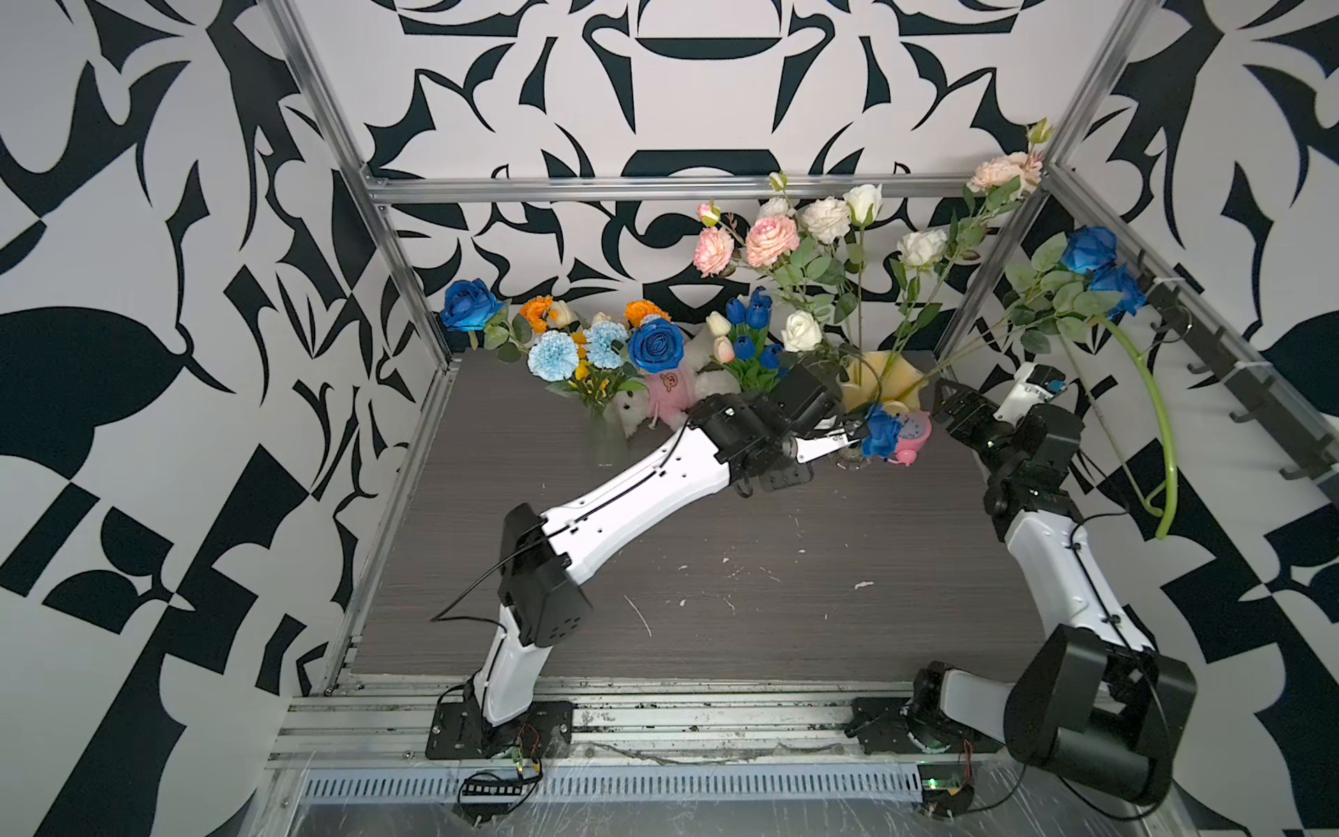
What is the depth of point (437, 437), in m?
1.081
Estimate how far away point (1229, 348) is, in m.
0.618
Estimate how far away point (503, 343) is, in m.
0.698
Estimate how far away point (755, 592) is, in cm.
88.8
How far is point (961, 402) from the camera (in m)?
0.739
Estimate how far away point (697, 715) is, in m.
0.766
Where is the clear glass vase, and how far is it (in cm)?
(604, 452), 100.4 cm
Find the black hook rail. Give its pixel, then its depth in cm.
(1275, 398), 56.6 cm
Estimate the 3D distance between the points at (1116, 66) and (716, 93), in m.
0.603
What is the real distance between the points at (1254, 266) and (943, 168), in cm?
47.4
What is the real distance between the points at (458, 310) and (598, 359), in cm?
19.0
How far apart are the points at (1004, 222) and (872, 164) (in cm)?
30.7
